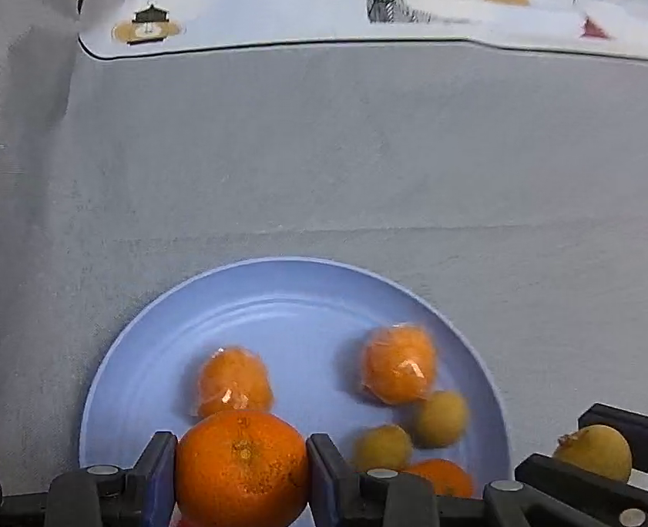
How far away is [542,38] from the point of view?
542mm

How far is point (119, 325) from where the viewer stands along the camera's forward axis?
283 millimetres

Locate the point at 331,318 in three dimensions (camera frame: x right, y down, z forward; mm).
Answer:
(4, 29, 303)

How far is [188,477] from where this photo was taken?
12.4 centimetres

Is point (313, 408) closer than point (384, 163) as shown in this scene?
Yes

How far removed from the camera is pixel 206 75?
440 mm

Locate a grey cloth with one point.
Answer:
(339, 163)

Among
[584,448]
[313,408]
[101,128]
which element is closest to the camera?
[584,448]

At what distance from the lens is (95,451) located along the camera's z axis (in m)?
0.225

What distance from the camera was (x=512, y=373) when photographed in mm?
316

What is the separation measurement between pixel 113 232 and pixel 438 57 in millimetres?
335

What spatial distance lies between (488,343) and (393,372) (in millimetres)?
86

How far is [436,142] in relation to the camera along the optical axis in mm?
428

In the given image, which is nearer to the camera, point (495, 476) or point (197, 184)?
point (495, 476)

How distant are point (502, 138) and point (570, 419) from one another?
0.237 metres

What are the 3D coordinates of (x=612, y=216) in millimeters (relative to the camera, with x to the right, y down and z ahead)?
(230, -41, 415)

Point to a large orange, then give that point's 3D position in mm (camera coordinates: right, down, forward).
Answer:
[243, 475], at (-18, 48, 124)

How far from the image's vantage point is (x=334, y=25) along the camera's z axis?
508 millimetres

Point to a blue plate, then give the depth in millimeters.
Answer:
(154, 379), 261 millimeters

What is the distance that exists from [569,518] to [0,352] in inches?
9.46
